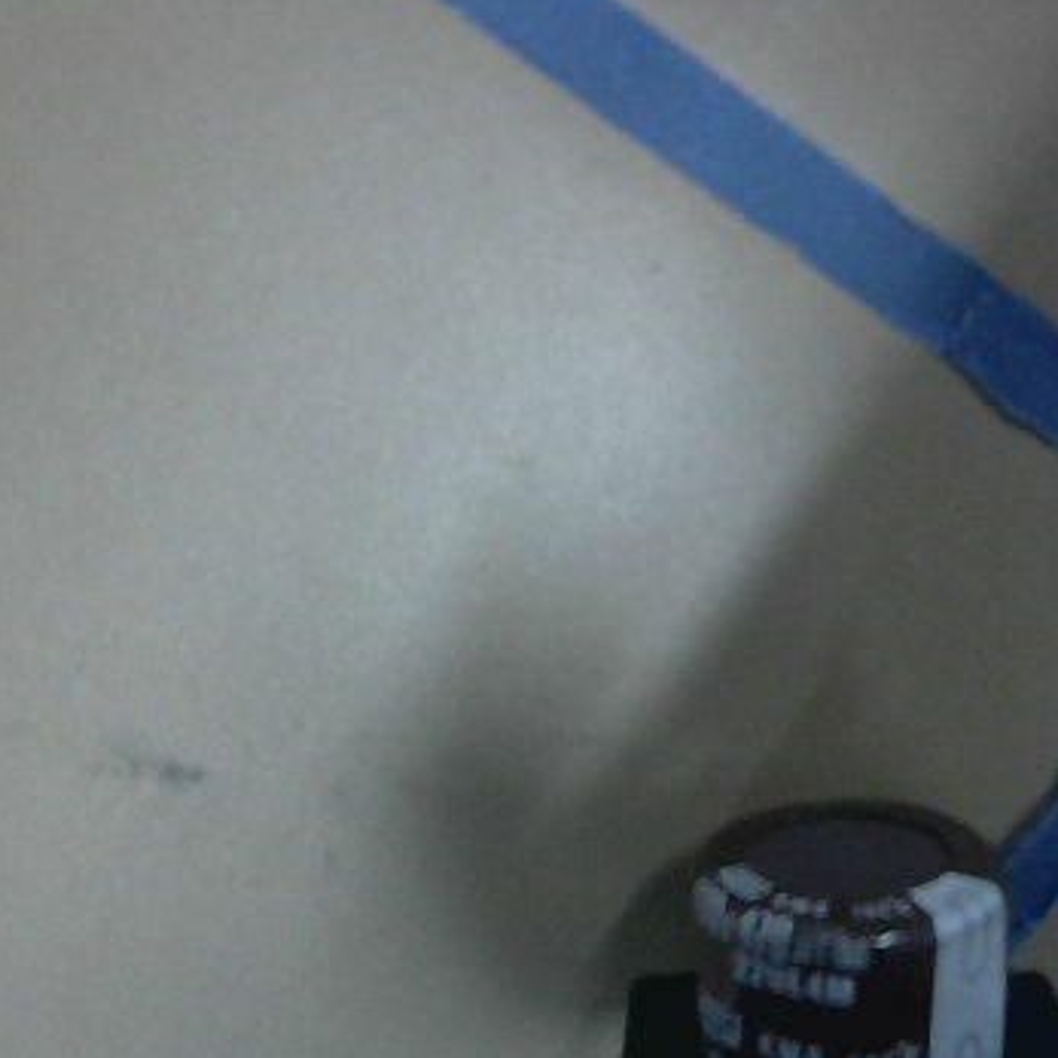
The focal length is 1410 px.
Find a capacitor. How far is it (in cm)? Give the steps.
Pixel: (852, 916)
Opposite edges: (702, 1042), (1001, 1042)
Size in the image = 1001 - 702 = 299 px
Real size ≈ 2.9 cm
Distance from the camera = focal length * real size / size in the image = 1410 * 2.9 / 299 = 13.7 cm
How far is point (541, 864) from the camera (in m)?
0.170
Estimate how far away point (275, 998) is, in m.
0.174
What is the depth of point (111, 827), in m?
0.170
